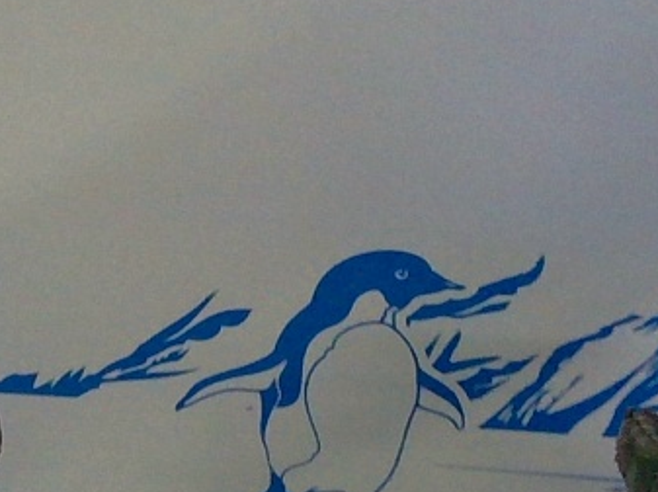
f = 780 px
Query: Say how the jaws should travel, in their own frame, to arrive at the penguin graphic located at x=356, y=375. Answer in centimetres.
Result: right 2.9 centimetres, then down 8.4 centimetres, then forward 12.0 centimetres
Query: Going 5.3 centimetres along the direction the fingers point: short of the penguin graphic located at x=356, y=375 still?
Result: yes
